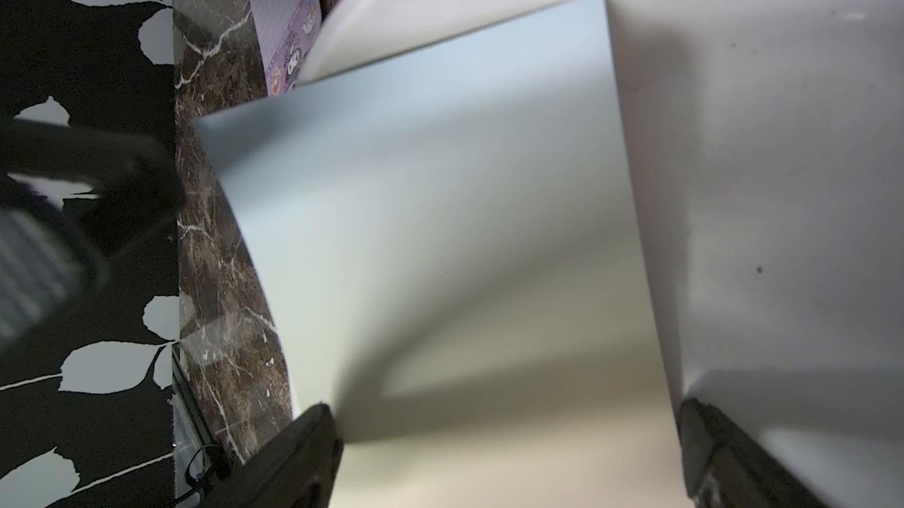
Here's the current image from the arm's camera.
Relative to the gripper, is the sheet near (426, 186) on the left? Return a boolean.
True

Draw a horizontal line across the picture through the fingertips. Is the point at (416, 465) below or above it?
The point at (416, 465) appears below the fingertips in the picture.

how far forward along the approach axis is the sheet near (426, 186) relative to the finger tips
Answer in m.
Around 0.010 m forward.

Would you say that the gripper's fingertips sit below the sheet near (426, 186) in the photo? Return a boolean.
True.

